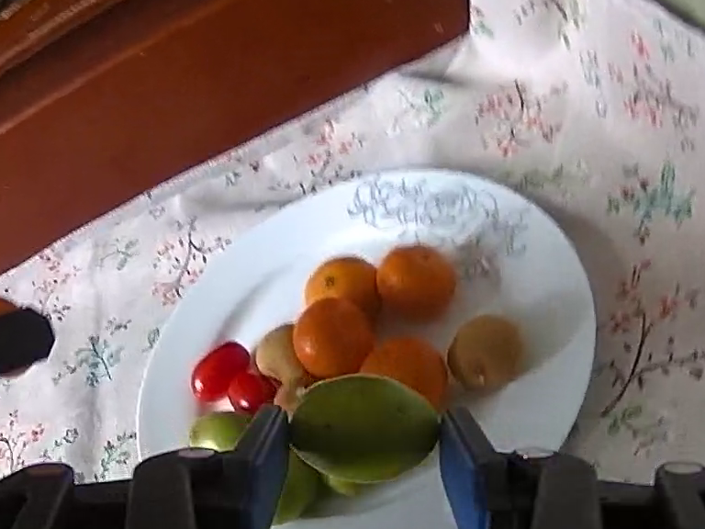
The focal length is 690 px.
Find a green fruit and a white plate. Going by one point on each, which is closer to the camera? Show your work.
Green fruit: pixel (357, 425), depth ≈ 13.9 cm
White plate: pixel (520, 268), depth ≈ 28.2 cm
Compare the depths: 13.9 < 28.2
Closer: green fruit
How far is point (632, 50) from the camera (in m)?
0.261
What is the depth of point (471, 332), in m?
0.250
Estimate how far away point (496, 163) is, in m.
0.343
